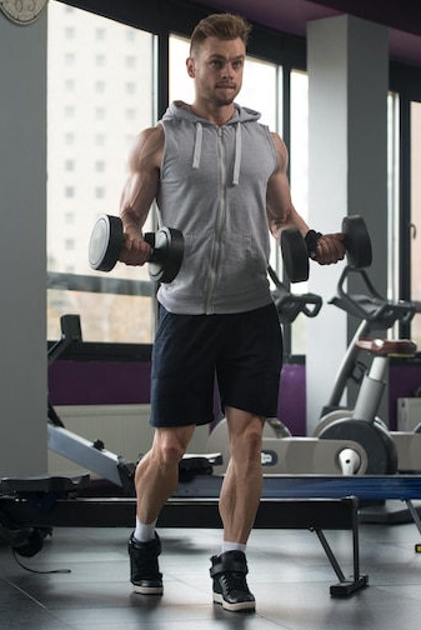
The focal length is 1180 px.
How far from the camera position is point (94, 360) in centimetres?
646

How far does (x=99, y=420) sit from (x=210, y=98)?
10.4ft

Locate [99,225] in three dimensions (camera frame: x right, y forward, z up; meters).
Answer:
(-0.30, 3.18, 0.24)

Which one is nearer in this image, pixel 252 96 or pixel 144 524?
pixel 144 524

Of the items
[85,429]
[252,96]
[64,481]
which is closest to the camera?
[64,481]

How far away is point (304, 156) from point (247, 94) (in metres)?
0.58

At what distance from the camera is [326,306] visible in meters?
7.27

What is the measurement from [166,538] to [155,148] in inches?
80.1

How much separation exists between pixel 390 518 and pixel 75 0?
125 inches

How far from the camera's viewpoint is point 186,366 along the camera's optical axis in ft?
10.9

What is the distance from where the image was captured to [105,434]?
6277 mm

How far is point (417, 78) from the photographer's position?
8585 mm

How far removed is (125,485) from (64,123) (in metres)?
2.43

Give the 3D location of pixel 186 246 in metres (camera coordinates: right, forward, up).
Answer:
(-0.07, 3.32, 0.19)

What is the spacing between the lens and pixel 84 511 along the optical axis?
11.9 feet

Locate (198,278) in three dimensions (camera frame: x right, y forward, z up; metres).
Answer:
(-0.03, 3.31, 0.10)

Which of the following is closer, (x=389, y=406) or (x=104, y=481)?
(x=104, y=481)

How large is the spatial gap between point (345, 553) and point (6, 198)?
6.02 feet

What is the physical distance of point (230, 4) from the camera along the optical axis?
7055 millimetres

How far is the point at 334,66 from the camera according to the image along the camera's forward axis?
728 cm

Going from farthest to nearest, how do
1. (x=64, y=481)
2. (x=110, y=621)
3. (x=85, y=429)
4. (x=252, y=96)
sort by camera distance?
(x=252, y=96)
(x=85, y=429)
(x=64, y=481)
(x=110, y=621)

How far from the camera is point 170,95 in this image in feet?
22.7

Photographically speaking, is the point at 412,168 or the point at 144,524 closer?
the point at 144,524
